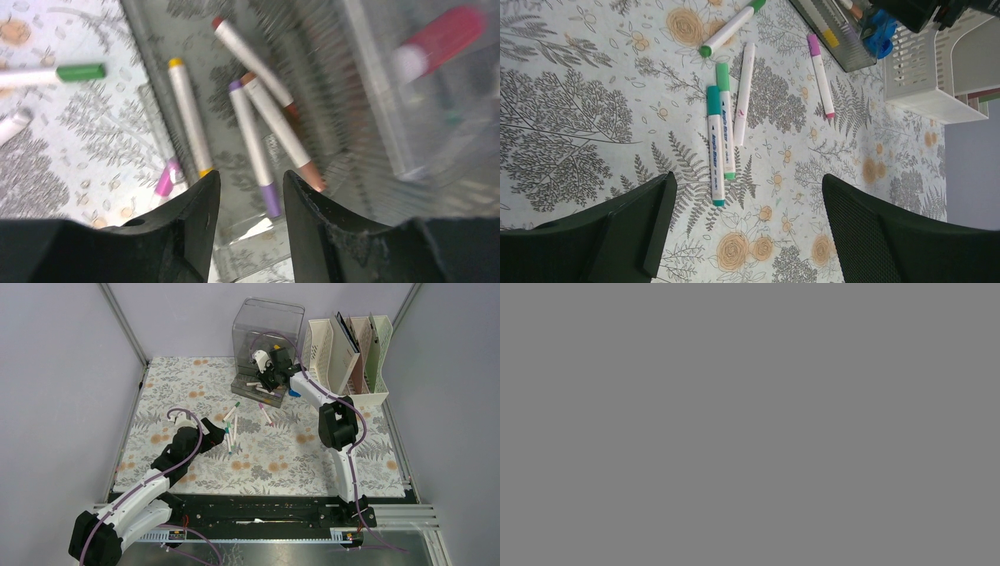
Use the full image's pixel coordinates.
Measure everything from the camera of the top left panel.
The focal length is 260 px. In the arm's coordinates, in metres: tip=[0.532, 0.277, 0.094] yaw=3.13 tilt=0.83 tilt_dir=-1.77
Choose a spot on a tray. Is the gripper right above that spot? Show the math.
Tray: pixel (194, 36)
Going straight down, the gripper lands at: (234, 158)
Error right in the image ≈ -0.033 m
Error up in the image ≈ 0.107 m
Image right, in the arm's axes = (cos(yaw), sin(yaw)) = (cos(3.13), sin(3.13)) = (-1.000, 0.012)
Image up, in the arm's axes = (-sin(yaw), cos(yaw)) = (-0.012, -1.000)
Move = error right · image right + error up · image up = -0.033 · (-1.000, 0.012) + 0.107 · (-0.012, -1.000) = (0.032, -0.107) m
New position = tip + move = (0.532, 0.277) + (0.032, -0.107) = (0.564, 0.170) m
Distance to move = √(0.032² + (-0.107)²) = 0.112 m
Lined up (within 0.02 m)? 0.112 ≥ 0.02, so no
